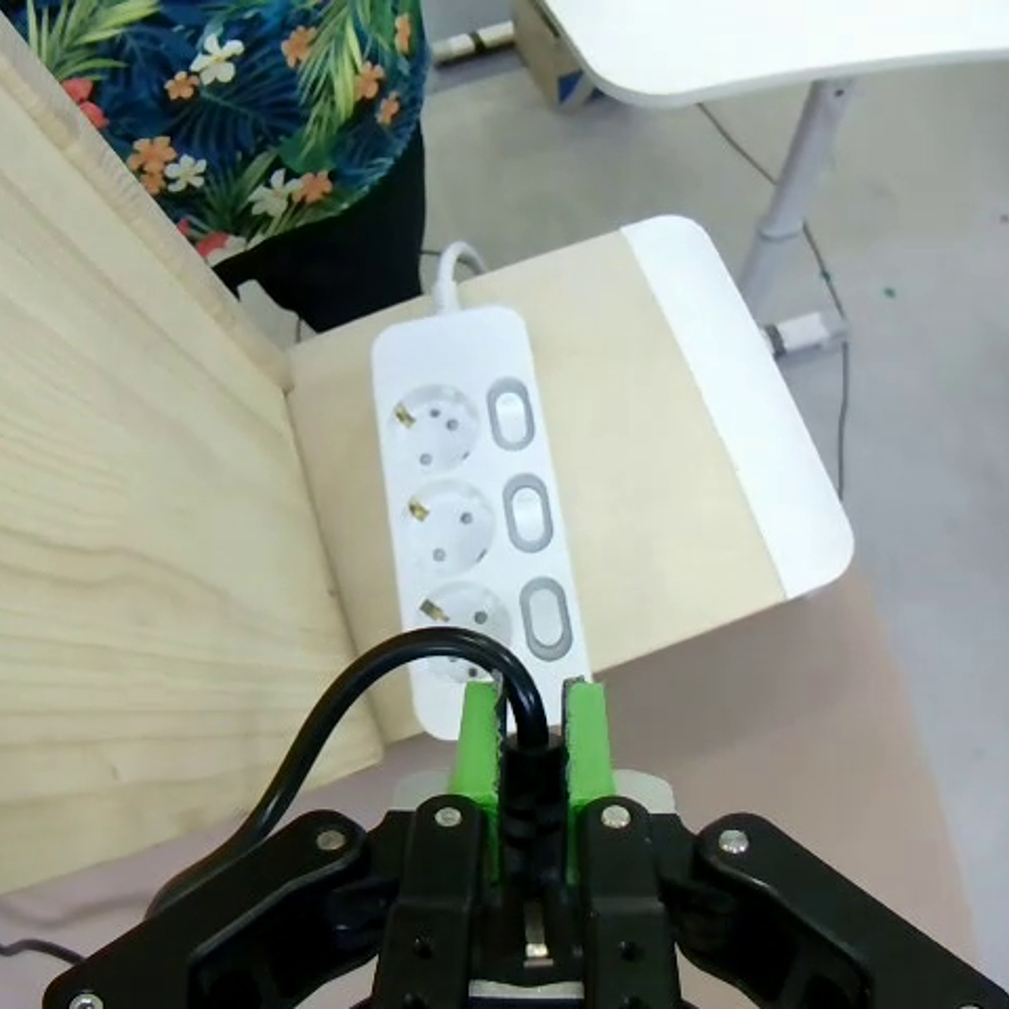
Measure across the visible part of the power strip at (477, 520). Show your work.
Real size: about 7.1 cm
Endpoints: (391, 536), (560, 506)
Size in the image = sqrt((560 - 391)^2 + (536 - 506)^2) = 172 px
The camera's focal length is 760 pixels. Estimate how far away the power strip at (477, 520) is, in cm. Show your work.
Depth = focal length * real size / size in the image = 760 * 7.1 / 172 = 31.4 cm
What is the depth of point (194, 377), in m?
0.243
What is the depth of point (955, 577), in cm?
122.3
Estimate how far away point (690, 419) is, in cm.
34.2
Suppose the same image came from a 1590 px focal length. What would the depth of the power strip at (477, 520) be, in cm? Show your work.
Depth = focal length * real size / size in the image = 1590 * 7.1 / 172 = 65.6 cm
